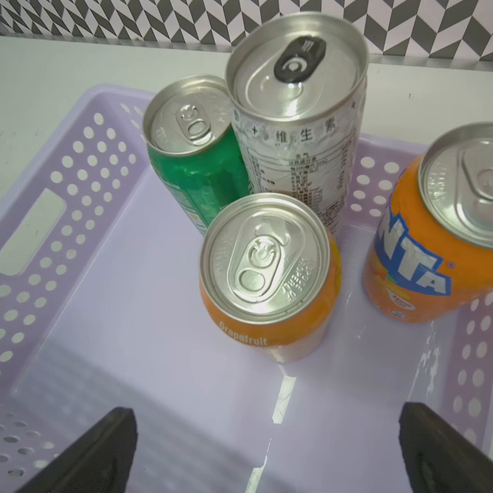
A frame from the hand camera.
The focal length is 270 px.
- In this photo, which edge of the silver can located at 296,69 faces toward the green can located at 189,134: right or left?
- left
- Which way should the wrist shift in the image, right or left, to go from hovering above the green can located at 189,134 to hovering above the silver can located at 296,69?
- right
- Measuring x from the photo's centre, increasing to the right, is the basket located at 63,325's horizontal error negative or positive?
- negative
